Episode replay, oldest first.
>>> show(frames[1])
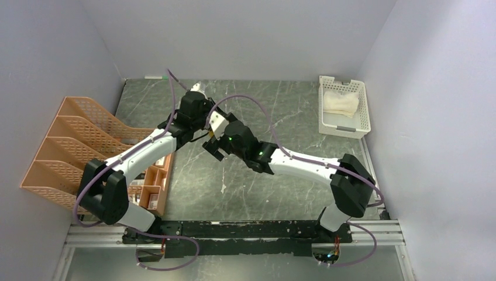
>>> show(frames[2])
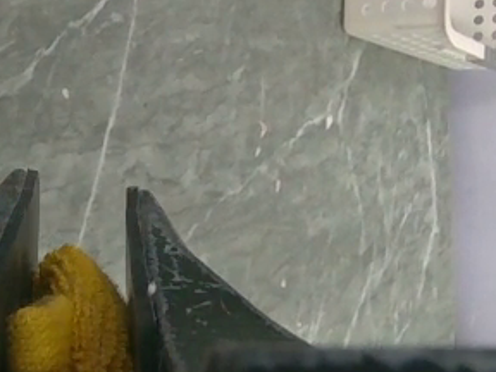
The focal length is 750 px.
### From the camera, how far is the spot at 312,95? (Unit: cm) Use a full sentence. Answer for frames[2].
The distance from the camera to the spot at 312,95 is 54.0 centimetres.

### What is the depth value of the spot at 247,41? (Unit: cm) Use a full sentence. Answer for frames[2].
Relative to the camera, the spot at 247,41 sits at a depth of 47.9 centimetres.

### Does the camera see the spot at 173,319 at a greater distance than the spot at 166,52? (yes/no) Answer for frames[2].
no

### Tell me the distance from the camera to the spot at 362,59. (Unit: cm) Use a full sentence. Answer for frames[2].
From the look of it, the spot at 362,59 is 58.9 centimetres from the camera.

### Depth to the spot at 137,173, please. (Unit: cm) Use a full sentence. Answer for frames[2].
In camera coordinates, the spot at 137,173 has a depth of 41.0 centimetres.

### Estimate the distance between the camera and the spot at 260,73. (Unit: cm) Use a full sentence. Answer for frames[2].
The spot at 260,73 has a depth from the camera of 49.1 centimetres.

